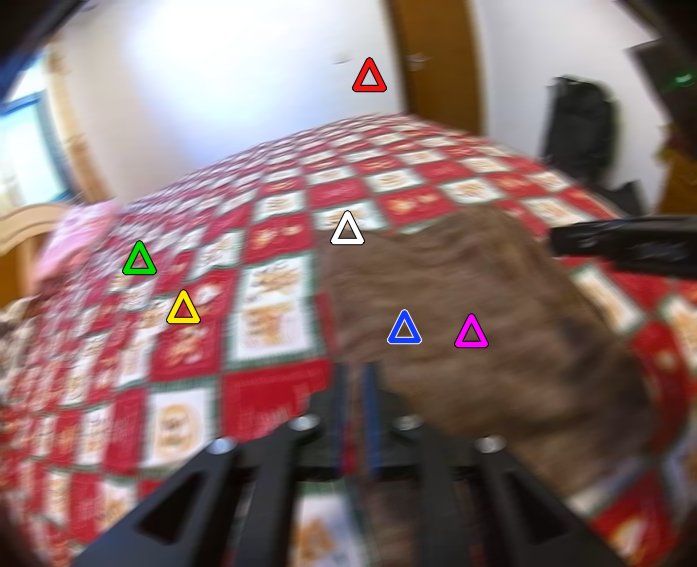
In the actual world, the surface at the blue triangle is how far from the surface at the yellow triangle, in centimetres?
approx. 24.6 cm
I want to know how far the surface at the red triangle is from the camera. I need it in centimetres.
approx. 118.8 cm
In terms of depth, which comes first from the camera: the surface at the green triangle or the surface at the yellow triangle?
the surface at the yellow triangle
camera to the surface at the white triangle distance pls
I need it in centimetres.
approx. 29.5 cm
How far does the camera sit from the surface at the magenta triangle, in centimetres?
approx. 15.5 cm
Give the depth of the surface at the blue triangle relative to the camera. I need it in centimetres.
approx. 16.7 cm
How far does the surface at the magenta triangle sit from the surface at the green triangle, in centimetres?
approx. 56.5 cm
